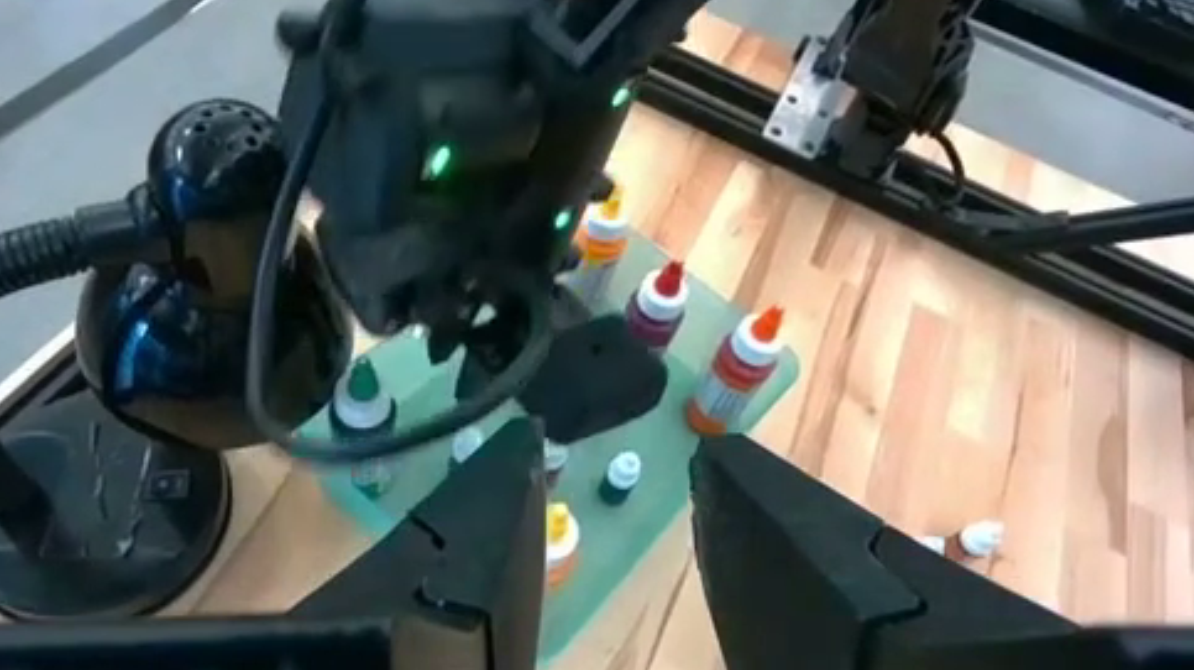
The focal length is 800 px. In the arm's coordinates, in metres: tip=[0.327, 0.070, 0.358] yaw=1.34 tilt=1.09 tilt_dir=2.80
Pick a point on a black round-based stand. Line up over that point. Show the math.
Black round-based stand: pixel (107, 557)
Spot straight below the gripper: below the picture
Gap right in the picture ≈ -0.171 m
Gap up in the picture ≈ 0.112 m
Picture right, in the arm's axes = (cos(yaw), sin(yaw)) = (cos(1.34), sin(1.34)) = (0.229, 0.973)
Picture up, in the arm's axes = (-sin(yaw), cos(yaw)) = (-0.973, 0.229)
Move = gap right × picture right + gap up × picture up = -0.171 × (0.229, 0.973) + 0.112 × (-0.973, 0.229) = (-0.148, -0.141) m
Goal = tip + move = (0.327, 0.070) + (-0.148, -0.141) = (0.179, -0.071) m
Length of the move = √((-0.148)² + (-0.141)²) = 0.204 m
Already lined up (within 0.02 m)? 0.204 ≥ 0.02, so no
